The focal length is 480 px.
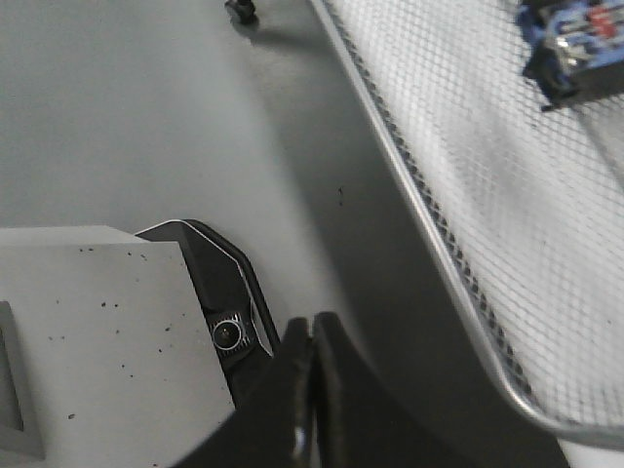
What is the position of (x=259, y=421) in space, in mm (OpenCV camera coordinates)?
(-7, 29, 71)

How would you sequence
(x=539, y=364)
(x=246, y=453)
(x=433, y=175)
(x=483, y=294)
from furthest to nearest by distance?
1. (x=433, y=175)
2. (x=539, y=364)
3. (x=483, y=294)
4. (x=246, y=453)

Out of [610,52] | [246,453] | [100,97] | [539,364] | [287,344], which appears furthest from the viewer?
[100,97]

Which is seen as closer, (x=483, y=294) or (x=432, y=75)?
(x=483, y=294)

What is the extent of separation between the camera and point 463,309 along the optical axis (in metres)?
0.154

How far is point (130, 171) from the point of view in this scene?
1.057 metres

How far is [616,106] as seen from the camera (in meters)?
0.266

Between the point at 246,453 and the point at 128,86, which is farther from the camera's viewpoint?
the point at 128,86

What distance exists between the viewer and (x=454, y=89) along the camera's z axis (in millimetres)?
278

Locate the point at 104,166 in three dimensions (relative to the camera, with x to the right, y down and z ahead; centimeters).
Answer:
(-45.0, -12.5, 106.5)

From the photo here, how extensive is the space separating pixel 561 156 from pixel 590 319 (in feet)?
0.284

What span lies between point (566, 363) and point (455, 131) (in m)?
0.132

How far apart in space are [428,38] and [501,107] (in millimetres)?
61

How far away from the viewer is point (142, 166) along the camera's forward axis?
1056mm

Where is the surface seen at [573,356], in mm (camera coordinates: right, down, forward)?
(129, 65, 237)

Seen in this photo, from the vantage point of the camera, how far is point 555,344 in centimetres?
23.9

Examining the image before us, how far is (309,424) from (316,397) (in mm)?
18

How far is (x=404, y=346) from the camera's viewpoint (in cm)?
80.1

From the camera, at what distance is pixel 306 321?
0.111m

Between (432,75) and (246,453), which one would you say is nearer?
(246,453)

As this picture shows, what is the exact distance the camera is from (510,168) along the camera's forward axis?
26.2cm

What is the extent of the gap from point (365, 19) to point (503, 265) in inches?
6.61

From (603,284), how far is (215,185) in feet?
2.820
